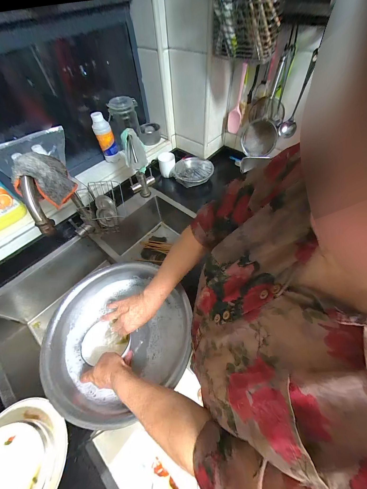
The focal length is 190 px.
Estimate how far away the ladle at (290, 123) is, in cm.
62.5
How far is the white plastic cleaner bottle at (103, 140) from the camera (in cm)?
76.9
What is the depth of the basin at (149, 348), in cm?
45.9
